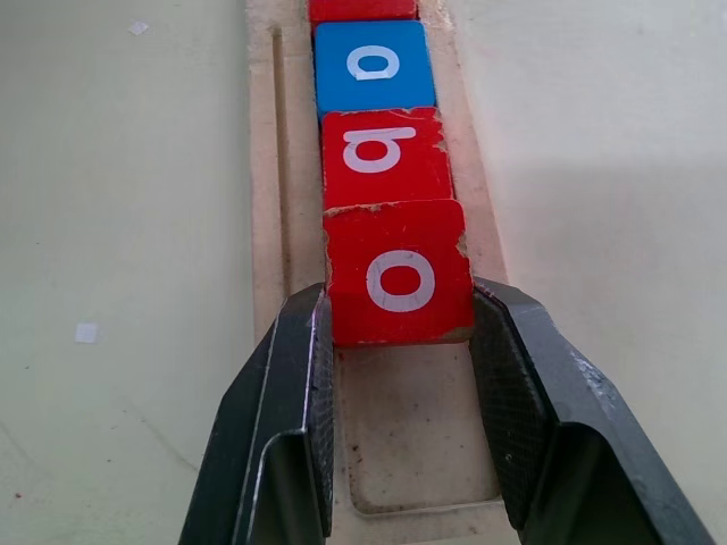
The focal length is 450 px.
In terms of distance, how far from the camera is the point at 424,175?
106mm

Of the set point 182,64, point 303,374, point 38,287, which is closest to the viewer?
point 303,374

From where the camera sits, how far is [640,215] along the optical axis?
0.387ft

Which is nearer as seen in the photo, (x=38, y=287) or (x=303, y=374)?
(x=303, y=374)

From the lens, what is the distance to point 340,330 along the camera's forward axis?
0.290 ft

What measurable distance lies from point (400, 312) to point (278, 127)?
64 mm

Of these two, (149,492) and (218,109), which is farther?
(218,109)

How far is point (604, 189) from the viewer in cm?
12.1

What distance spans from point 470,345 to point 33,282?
10.9 cm

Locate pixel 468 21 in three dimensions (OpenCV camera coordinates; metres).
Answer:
(0.036, -0.080, 0.142)

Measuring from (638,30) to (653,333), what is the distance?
3.91 inches

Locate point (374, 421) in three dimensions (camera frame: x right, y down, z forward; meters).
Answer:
(0.004, 0.033, 0.097)

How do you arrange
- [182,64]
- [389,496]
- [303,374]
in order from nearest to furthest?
[303,374] < [389,496] < [182,64]

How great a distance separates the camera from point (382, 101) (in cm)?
11.6

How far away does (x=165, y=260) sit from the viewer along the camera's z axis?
0.114 meters

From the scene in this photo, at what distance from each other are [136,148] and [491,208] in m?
0.099

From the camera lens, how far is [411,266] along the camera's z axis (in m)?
0.091

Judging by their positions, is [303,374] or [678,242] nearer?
[303,374]

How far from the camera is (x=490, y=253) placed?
107 mm

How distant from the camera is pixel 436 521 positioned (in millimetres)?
88

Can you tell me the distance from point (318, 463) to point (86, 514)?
6.7 centimetres

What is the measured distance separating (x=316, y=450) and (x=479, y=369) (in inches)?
1.54

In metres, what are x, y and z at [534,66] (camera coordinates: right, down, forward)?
(0.054, -0.063, 0.136)
